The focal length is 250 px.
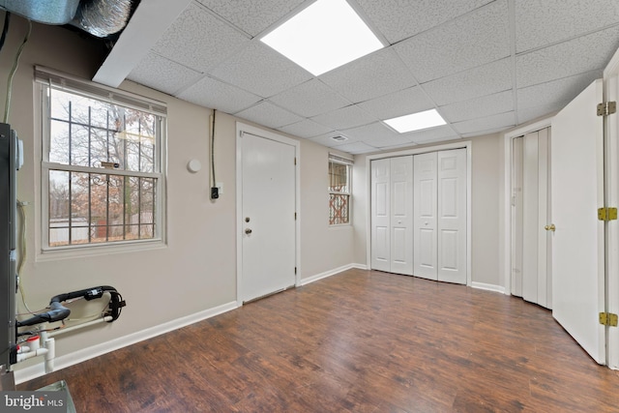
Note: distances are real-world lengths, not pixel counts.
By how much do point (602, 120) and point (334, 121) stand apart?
2.33 meters

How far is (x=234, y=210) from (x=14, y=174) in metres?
1.90

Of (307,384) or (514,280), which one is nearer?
(307,384)

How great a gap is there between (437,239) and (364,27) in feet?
11.6

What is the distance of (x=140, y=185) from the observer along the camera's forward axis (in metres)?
2.36

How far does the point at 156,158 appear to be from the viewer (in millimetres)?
2453

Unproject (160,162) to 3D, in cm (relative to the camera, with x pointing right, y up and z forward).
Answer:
(-145, 43, 247)

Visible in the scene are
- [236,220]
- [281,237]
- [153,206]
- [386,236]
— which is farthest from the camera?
[386,236]

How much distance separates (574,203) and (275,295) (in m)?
3.33

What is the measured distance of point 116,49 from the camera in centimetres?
166

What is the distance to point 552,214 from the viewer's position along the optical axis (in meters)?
2.69

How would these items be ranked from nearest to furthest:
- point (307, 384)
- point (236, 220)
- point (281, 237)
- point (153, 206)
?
point (307, 384), point (153, 206), point (236, 220), point (281, 237)

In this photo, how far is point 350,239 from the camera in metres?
5.08

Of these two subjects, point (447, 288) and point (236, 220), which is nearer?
point (236, 220)

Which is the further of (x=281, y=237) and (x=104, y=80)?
(x=281, y=237)

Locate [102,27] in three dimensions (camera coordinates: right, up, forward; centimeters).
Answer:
(-123, 106, 152)

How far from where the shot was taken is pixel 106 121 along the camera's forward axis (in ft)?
7.08

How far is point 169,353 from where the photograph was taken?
210 centimetres

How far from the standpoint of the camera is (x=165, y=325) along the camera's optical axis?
2447 mm

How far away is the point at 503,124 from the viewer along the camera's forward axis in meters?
3.27

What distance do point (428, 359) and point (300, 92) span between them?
2.54 meters

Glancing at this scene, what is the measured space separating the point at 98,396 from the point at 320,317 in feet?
6.16

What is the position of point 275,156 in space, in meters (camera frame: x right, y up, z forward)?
(-0.48, 0.71, 3.60)
